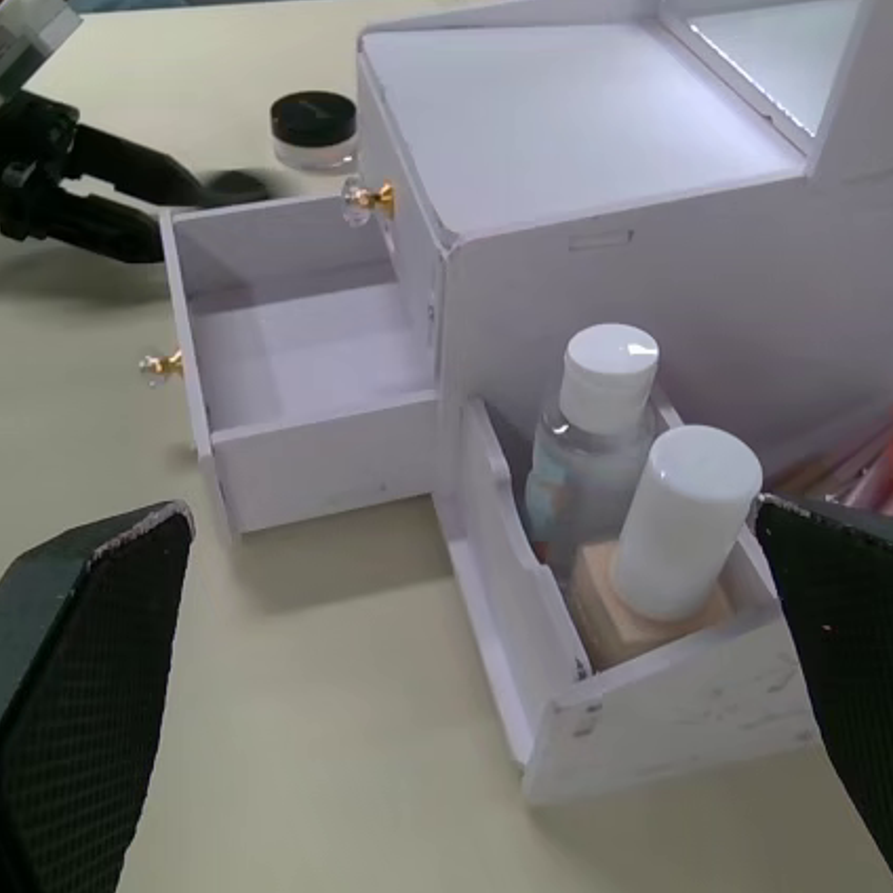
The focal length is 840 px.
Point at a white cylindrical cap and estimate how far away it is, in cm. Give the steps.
Pixel: (702, 477)
Edge pixels: (633, 501), (731, 544)
Apparent size = √((731 − 633)² + (544 − 501)²) = 107 px
Actual size ≈ 2.3 cm
Distance from the camera = focal length × actual size / apparent size = 840 × 2.3 / 107 = 18.1 cm
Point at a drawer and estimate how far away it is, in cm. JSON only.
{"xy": [308, 371], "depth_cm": 35.1}
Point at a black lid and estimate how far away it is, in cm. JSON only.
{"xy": [304, 118], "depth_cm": 49.4}
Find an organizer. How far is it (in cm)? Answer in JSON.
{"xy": [571, 173], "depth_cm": 25.6}
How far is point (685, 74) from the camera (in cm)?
30.3
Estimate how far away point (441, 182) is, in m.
0.254
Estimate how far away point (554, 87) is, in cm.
30.1
